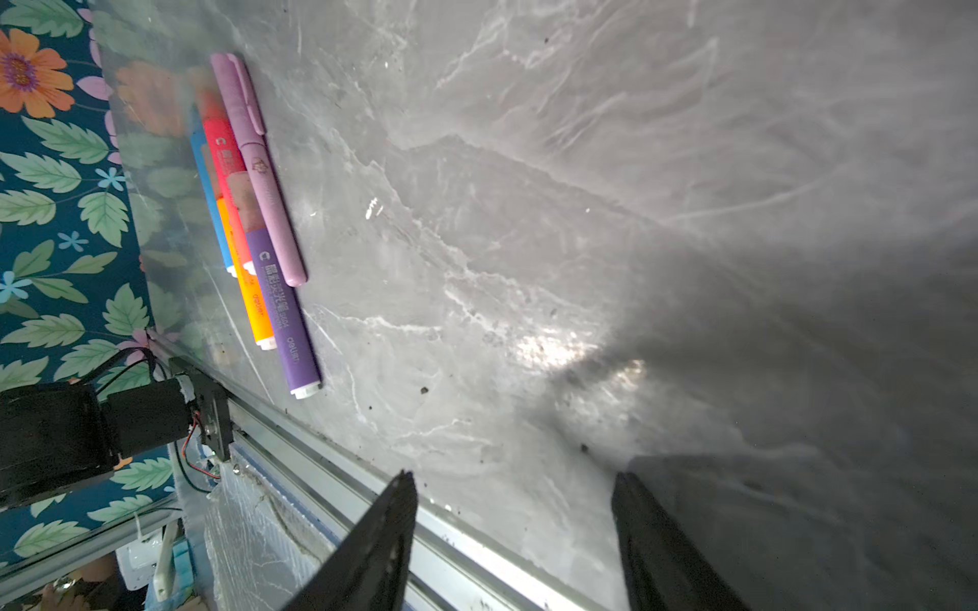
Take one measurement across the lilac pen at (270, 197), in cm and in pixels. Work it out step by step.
Real size ~ 13.5 cm
Opposite edges: (224, 53), (299, 285)
Size in pixels = sqrt((299 - 224)**2 + (285 - 53)**2) = 244 px
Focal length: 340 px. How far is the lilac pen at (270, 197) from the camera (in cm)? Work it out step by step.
Depth = focal length * real size / size in pixels = 340 * 13.5 / 244 = 18.8 cm
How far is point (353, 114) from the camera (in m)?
0.15
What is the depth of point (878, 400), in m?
0.06
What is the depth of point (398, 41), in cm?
12.5
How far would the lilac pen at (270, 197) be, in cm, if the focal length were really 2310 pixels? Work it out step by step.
Depth = focal length * real size / size in pixels = 2310 * 13.5 / 244 = 127.8 cm
